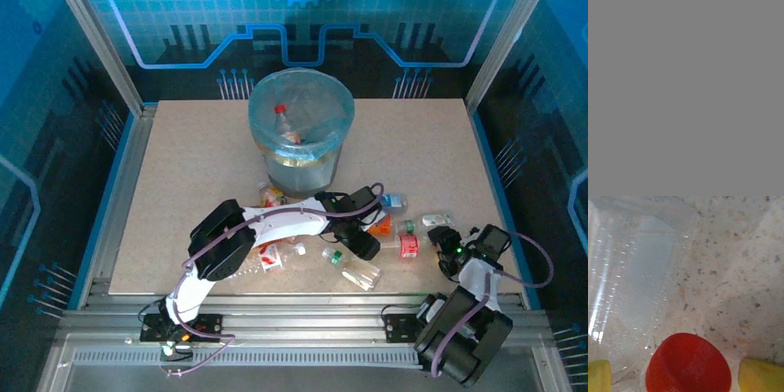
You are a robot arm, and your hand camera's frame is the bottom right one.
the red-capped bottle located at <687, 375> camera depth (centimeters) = 8
